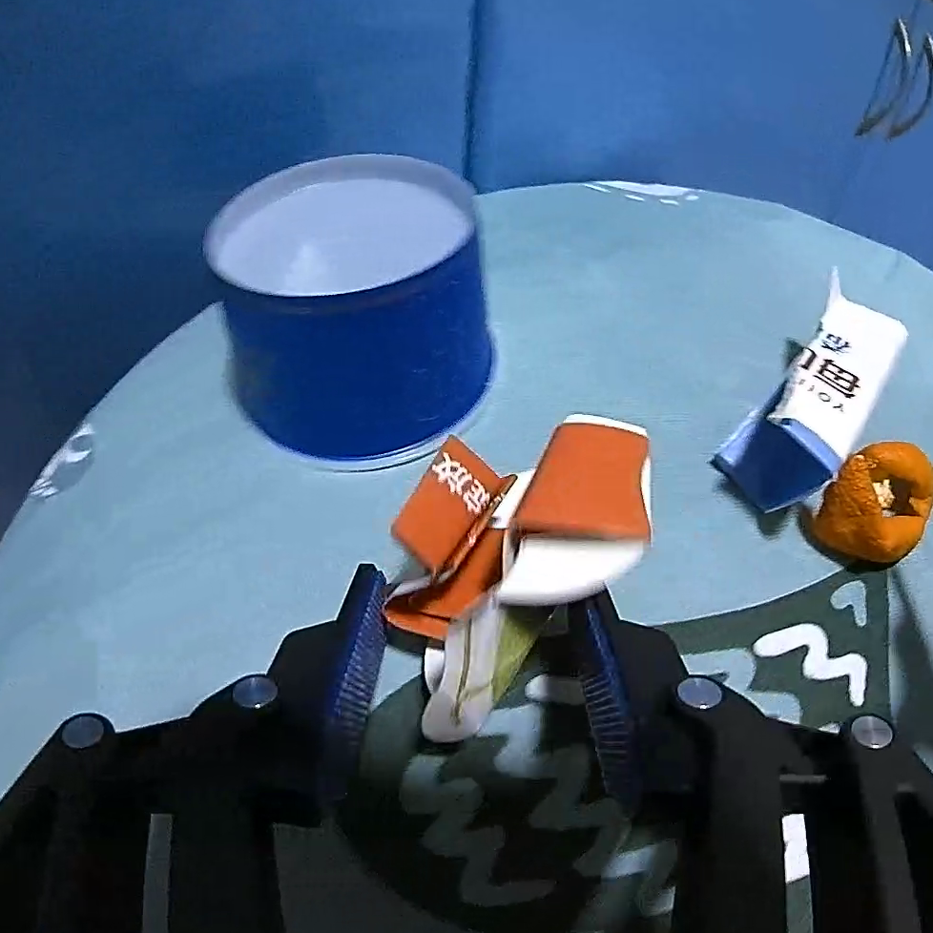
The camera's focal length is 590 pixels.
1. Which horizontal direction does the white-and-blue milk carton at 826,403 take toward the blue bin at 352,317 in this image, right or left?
left
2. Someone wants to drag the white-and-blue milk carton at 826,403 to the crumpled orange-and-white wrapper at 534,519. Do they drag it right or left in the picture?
left
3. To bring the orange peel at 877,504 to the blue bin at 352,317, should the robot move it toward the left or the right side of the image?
left
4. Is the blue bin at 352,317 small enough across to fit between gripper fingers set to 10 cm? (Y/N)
Y
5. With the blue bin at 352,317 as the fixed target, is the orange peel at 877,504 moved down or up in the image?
up
